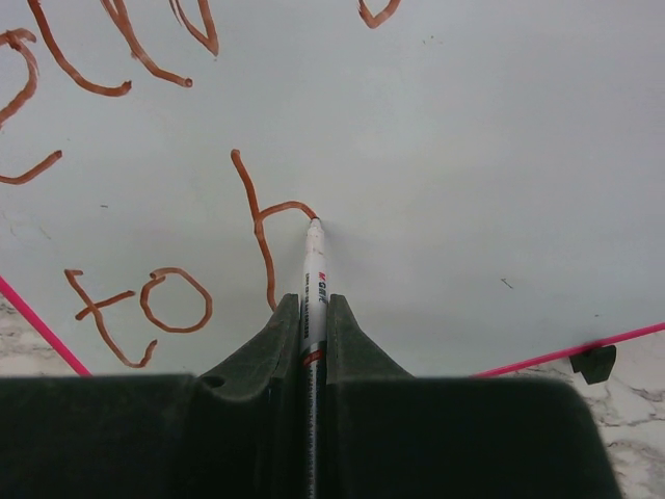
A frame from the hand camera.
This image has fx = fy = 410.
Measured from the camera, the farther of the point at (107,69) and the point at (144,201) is the point at (144,201).
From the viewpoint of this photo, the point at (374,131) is 16.7 cm away.
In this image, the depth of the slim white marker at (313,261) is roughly 15.7 cm.
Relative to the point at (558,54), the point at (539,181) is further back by 2.7 cm.
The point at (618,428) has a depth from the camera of 27.5 cm.
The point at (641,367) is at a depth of 27.5 cm.
